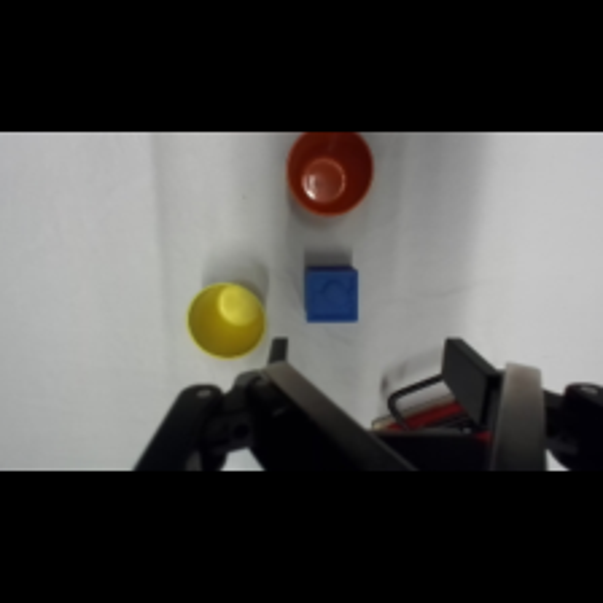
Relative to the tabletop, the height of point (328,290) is forty-seven millimetres.
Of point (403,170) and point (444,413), point (403,170) is lower.
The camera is four hundred millimetres above the tabletop.
